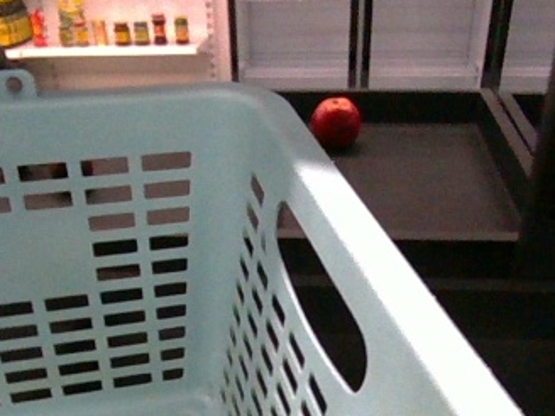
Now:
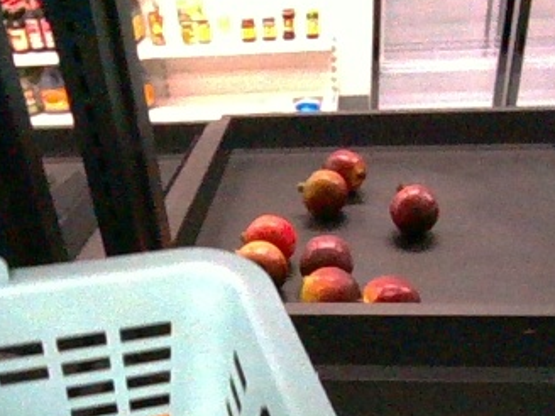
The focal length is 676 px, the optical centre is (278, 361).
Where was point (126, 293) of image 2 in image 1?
[148, 117]
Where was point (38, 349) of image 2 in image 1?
[62, 171]
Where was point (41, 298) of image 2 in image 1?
[67, 115]
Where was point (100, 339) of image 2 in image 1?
[122, 165]
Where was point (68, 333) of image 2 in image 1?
[92, 157]
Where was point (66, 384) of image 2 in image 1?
[89, 214]
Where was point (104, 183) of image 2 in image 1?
hidden
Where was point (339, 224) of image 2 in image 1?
hidden
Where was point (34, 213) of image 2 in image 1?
hidden
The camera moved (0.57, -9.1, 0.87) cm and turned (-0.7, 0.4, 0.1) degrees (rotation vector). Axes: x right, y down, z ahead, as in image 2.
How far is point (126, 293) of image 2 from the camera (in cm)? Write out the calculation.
Match in image 1: (148, 117)
Lens distortion: small
With the camera's turn undone = (148, 117) rotated by (0.7, -0.4, -0.1) degrees = (142, 108)
Shift in y = 108 - 293 = -185 px
Pixels from centre = 108 - 361 = -253 px
Depth = (focal length × move down - pixels from centre × move ahead) / shift = (676 × (-9.1) - (-253) × 0.87) / (-185) = (-6151.6 - (-220.11)) / (-185) = -5931.49 / (-185) = 32.1 cm
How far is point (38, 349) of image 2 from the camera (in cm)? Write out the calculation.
Match in image 1: (62, 171)
Lens distortion: small
With the camera's turn undone = (62, 171) rotated by (0.7, -0.4, -0.1) degrees = (56, 162)
Shift in y = 162 - 349 = -187 px
Pixels from centre = 162 - 361 = -199 px
Depth = (focal length × move down - pixels from centre × move ahead) / shift = (676 × (-9.1) - (-199) × 0.87) / (-187) = (-6151.6 - (-173.13)) / (-187) = -5978.47 / (-187) = 32.0 cm
